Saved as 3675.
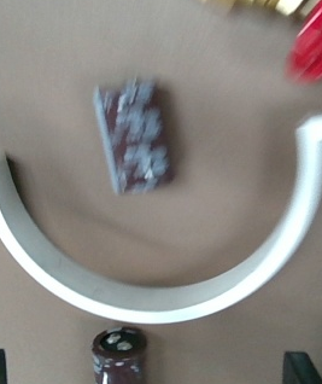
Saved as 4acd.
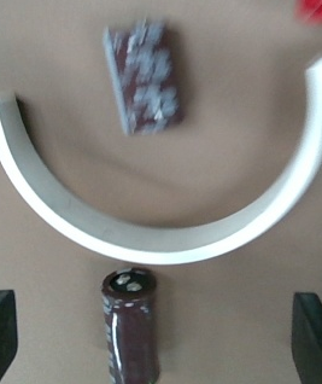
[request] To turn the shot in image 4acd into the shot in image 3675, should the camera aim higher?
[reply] yes
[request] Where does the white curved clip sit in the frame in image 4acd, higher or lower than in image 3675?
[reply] higher
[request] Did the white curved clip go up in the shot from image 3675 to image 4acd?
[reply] yes
